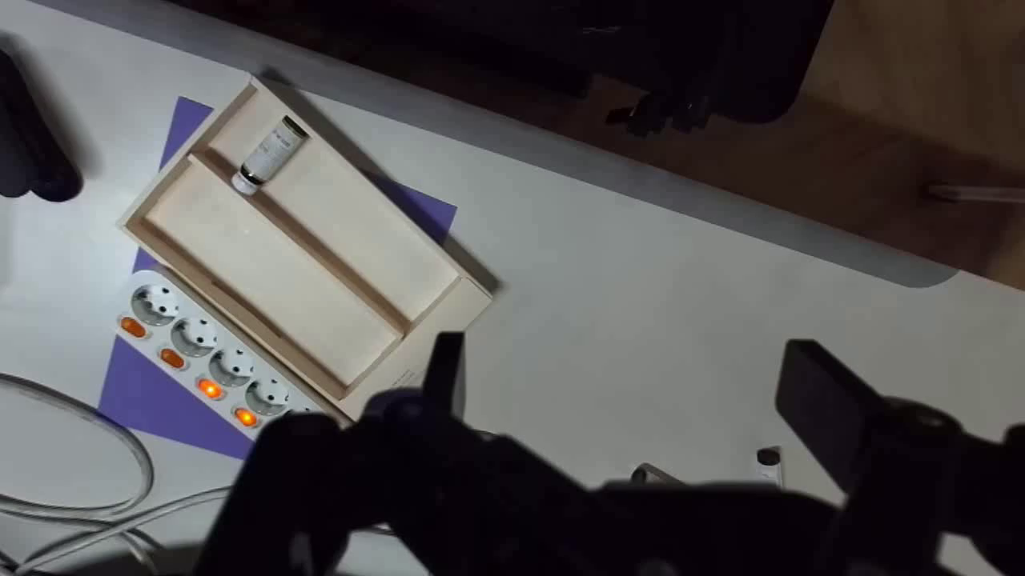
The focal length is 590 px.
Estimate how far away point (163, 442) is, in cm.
59.9
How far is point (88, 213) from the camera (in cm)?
52.9
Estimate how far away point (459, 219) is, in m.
0.57
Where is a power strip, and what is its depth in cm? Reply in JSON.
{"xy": [172, 329], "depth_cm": 53.4}
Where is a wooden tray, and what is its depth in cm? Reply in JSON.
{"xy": [311, 261], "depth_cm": 54.8}
